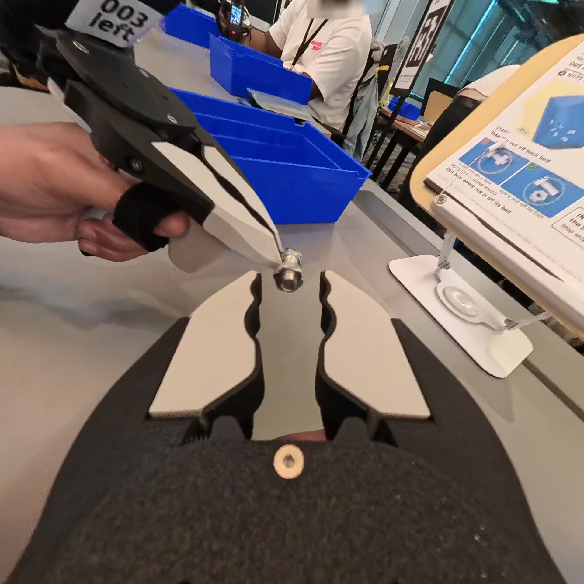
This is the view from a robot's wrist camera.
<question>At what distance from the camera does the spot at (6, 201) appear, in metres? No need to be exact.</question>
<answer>0.14m</answer>
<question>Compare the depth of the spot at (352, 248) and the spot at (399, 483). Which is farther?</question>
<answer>the spot at (352, 248)</answer>
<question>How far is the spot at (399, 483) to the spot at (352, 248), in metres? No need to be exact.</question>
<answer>0.40m</answer>
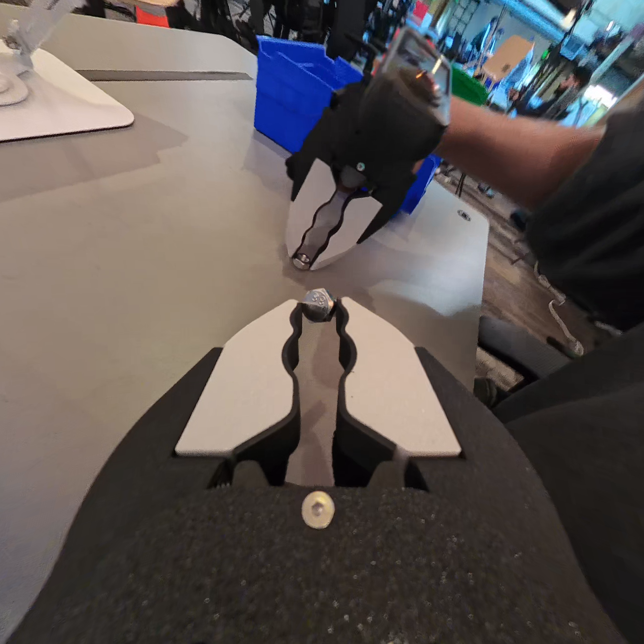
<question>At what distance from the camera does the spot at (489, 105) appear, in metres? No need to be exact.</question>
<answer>1.63m</answer>
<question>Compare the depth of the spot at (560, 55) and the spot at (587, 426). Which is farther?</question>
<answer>the spot at (560, 55)</answer>
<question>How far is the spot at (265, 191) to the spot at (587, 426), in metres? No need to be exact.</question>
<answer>0.40m</answer>
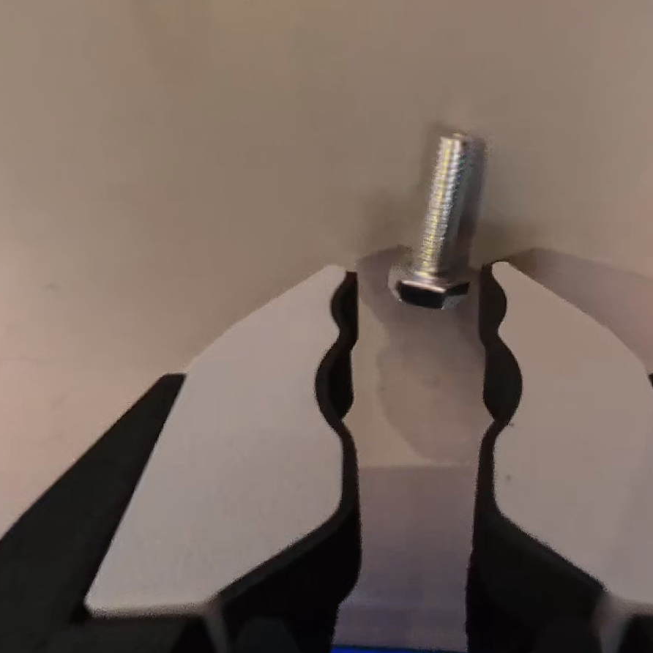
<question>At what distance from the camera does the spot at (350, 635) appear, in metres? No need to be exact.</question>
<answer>0.23m</answer>
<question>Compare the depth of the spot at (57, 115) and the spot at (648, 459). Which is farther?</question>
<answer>the spot at (57, 115)</answer>
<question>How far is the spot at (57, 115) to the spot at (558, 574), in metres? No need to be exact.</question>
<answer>0.15m</answer>
